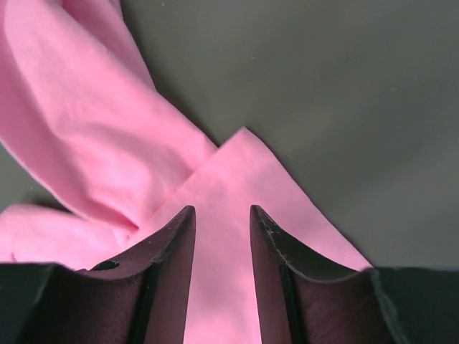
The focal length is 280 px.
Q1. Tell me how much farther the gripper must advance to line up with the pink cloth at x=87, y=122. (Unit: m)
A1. Approximately 0.074 m.

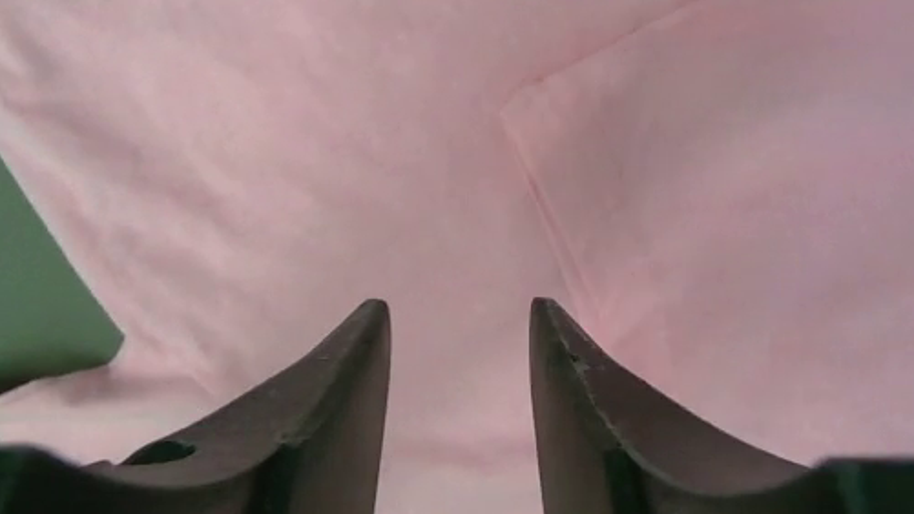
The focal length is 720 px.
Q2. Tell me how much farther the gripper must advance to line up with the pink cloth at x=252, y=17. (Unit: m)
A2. Approximately 0.105 m.

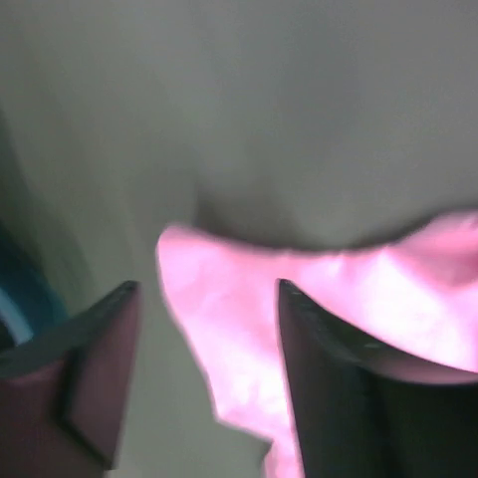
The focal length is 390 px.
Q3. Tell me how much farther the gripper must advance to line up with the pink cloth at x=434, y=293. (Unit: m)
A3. Approximately 0.024 m.

